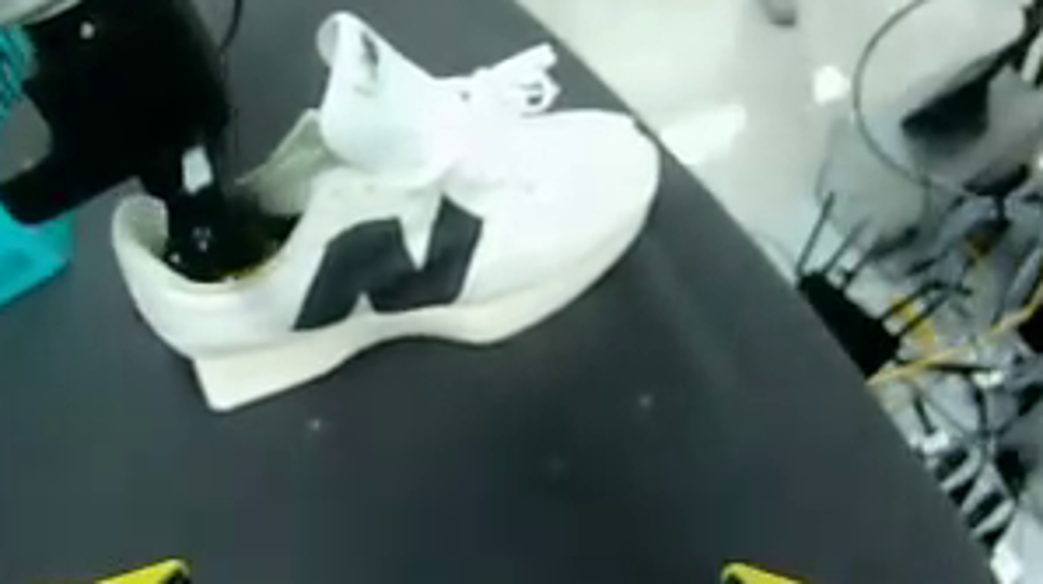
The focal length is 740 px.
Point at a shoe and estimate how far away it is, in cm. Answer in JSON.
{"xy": [463, 208], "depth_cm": 36.2}
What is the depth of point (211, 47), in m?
0.276
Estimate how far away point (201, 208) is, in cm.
27.8
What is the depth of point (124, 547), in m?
0.357
